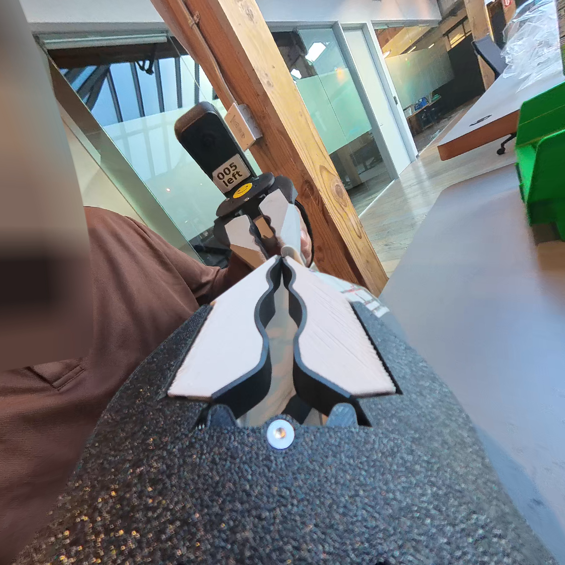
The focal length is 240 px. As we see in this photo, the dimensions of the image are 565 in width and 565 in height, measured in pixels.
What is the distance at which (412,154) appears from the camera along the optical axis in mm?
4468

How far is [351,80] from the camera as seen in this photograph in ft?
11.980

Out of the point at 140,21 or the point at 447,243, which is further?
the point at 140,21

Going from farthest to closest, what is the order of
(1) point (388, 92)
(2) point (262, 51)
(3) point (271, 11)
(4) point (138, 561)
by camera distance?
1. (1) point (388, 92)
2. (3) point (271, 11)
3. (2) point (262, 51)
4. (4) point (138, 561)

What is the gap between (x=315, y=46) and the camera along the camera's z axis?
321.6cm

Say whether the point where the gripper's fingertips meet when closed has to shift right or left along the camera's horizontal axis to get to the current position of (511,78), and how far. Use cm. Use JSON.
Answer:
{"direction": "right", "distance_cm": 68.6}

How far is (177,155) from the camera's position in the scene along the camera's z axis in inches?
85.76

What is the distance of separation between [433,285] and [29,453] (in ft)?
1.359

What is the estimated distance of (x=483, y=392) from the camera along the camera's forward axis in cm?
15.9

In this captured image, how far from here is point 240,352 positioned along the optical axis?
2.97 inches

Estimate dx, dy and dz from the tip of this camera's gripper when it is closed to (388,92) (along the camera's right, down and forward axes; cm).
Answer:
(185.6, -330.9, 399.4)

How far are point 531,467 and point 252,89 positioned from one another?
91.6 cm

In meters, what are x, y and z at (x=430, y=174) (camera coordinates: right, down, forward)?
(1.992, -1.450, 3.187)

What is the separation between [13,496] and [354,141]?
186.52 inches

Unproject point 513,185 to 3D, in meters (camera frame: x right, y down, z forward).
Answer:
(0.347, -0.146, 0.356)

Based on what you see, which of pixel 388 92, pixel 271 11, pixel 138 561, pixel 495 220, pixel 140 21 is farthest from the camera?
pixel 388 92

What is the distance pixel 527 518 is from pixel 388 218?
2.898 meters

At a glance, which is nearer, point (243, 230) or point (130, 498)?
point (130, 498)

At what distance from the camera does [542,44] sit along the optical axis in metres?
0.457

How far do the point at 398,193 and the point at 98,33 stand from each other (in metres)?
3.372

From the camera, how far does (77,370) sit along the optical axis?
0.805 feet

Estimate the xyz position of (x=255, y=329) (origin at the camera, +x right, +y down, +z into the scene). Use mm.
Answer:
(-10, 17, 84)

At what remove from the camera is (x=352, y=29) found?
375.0 cm

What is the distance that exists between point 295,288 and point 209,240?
2334mm

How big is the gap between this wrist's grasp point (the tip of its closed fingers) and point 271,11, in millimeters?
3855

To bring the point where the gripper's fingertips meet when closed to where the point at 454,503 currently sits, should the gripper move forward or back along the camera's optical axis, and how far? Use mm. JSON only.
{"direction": "back", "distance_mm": 110}

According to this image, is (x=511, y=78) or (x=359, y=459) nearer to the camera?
(x=359, y=459)
